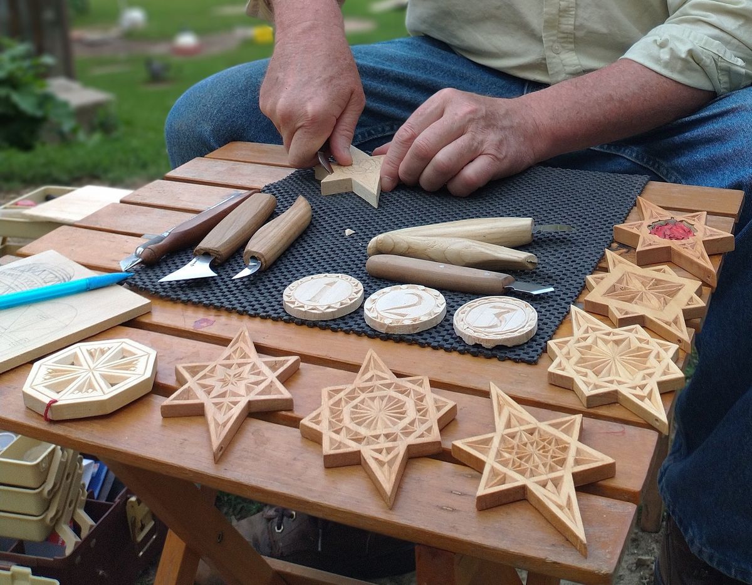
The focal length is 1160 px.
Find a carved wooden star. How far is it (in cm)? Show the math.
Pixel: (534, 464)
Endpoints: (471, 437), (584, 530)
Span in the image = √((584 − 471)² + (530 − 437)²) = 146 px
True span ≈ 10.3 cm
Distance from the camera = focal length × true span ÷ span in the image = 1160 × 10.3 ÷ 146 = 81.8 cm
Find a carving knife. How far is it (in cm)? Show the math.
Pixel: (447, 275)
Endpoints: (365, 263), (552, 290)
Span in the image = √((552 − 365)² + (290 − 263)²) = 189 px
True span ≈ 16.4 cm
Distance from the camera = focal length × true span ÷ span in the image = 1160 × 16.4 ÷ 189 = 100.7 cm
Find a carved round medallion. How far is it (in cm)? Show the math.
Pixel: (496, 321)
Endpoints: (454, 322), (537, 321)
Span in the image = √((537 − 454)² + (322 − 321)²) = 83 px
True span ≈ 6.7 cm
Distance from the camera = focal length × true span ÷ span in the image = 1160 × 6.7 ÷ 83 = 93.6 cm
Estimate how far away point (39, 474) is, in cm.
118.8
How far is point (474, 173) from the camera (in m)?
1.189
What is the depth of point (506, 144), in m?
1.220
